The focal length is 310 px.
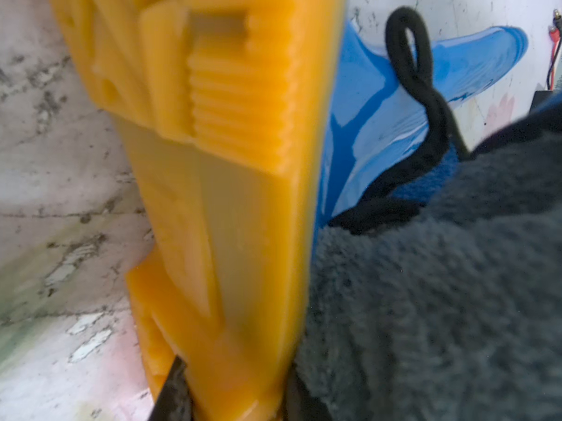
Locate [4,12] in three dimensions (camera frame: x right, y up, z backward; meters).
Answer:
(-0.069, 0.046, -0.066)

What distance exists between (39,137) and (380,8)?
178 millimetres

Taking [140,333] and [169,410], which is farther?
[140,333]

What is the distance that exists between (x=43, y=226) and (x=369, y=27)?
17.7cm

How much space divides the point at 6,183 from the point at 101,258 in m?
0.036

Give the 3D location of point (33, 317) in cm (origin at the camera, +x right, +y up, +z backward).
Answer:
(-7.8, -3.2, -9.1)

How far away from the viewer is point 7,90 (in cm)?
7.1

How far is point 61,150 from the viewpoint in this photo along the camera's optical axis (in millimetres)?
84

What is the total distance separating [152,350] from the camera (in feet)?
0.347

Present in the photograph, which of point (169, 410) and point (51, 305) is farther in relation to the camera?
point (51, 305)

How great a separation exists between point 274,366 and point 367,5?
0.556 ft

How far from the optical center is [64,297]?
96 millimetres

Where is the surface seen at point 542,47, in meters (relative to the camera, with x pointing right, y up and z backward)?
(0.336, 0.201, -0.446)

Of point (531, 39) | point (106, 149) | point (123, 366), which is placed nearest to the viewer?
point (106, 149)

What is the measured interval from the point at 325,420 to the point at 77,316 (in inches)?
3.32

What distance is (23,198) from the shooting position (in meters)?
0.080

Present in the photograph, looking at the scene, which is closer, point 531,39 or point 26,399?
point 26,399

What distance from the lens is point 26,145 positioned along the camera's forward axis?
0.253 ft

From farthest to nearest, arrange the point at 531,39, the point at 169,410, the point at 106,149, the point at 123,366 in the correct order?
the point at 531,39 > the point at 123,366 > the point at 106,149 > the point at 169,410

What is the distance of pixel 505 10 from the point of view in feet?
1.018

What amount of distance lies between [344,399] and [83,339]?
0.290ft

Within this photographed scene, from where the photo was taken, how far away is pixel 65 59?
7.8 cm

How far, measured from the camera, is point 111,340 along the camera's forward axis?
11.3 cm
